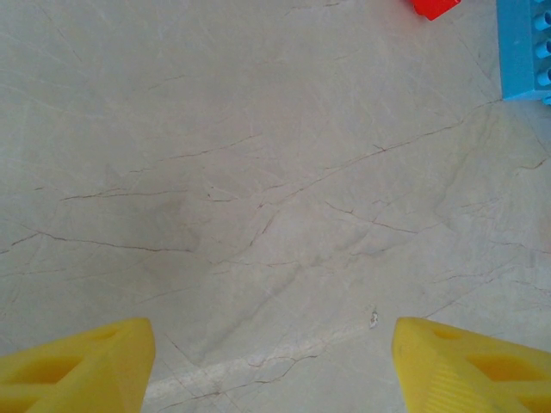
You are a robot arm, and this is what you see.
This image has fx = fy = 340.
Question: Side offset from my fingertips to the blue brick (centimetres)?
Answer: 15.0 cm right.

Question: What up/down adjustment of the end effector, in its own frame, centers it on the blue brick (centimetres)?
Answer: 8.6 cm up.

Question: How far must the jaws travel forward to reach the level of the blue brick (centimetres)?
Answer: About 16.1 cm.

